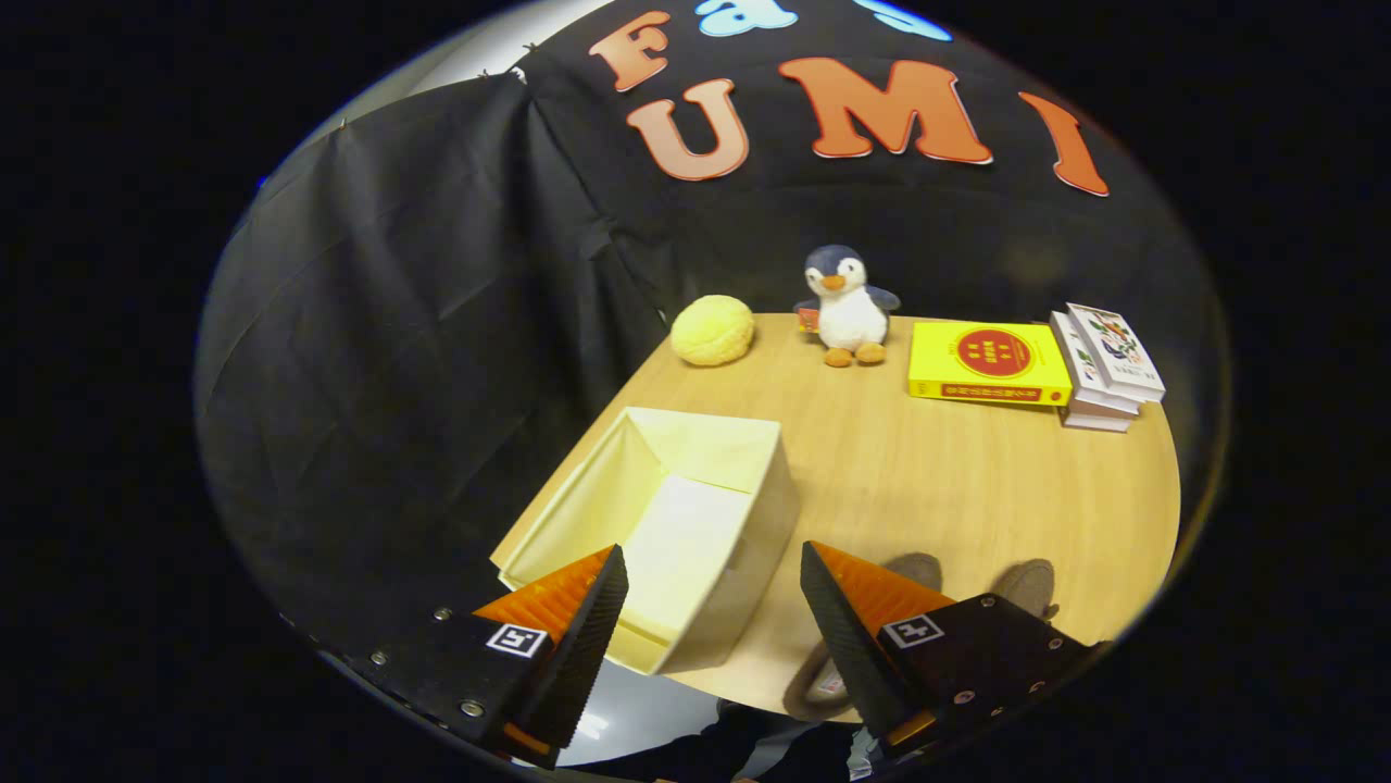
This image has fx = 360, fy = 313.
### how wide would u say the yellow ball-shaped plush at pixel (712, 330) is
Approximately 16.1 centimeters.

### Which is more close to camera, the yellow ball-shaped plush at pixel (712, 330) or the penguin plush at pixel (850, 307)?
The penguin plush.

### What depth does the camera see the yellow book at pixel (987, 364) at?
Approximately 40.3 centimeters.

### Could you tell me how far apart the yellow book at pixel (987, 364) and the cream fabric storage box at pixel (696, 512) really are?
Approximately 48.6 centimeters.

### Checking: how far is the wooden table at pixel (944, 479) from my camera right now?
Approximately 36.7 centimeters.

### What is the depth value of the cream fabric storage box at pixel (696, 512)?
Approximately 45.1 centimeters.

